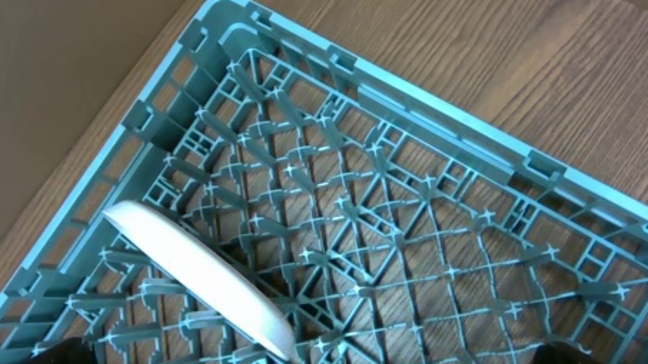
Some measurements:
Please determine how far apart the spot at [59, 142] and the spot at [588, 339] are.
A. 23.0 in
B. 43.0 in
A. 23.0 in
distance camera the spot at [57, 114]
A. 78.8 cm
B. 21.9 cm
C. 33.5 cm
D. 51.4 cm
D. 51.4 cm
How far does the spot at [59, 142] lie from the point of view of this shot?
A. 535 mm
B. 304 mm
A. 535 mm
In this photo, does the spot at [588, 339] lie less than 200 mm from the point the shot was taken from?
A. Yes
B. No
B. No
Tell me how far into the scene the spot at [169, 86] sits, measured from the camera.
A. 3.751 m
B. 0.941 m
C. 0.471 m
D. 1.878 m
C. 0.471 m
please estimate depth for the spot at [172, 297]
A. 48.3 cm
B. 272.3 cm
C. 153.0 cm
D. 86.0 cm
A. 48.3 cm
